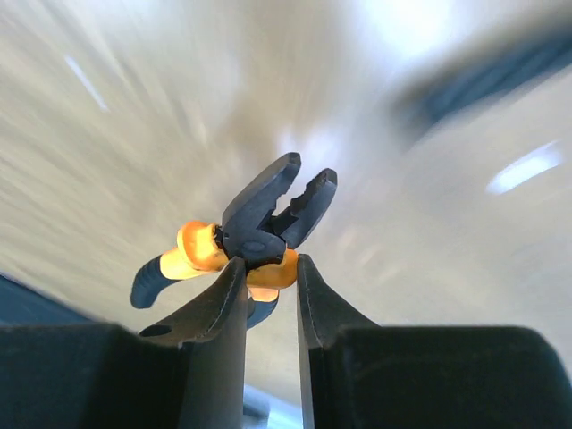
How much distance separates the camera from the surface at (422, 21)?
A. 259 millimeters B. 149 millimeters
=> B.
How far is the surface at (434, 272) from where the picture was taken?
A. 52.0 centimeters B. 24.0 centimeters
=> B.
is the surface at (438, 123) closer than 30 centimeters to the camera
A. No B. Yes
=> B.
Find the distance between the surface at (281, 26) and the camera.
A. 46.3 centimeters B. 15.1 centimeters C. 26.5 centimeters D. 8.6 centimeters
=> B.
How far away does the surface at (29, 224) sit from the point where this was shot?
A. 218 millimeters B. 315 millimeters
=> A.
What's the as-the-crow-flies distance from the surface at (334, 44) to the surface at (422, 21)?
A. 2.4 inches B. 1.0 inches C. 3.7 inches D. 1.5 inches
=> D.
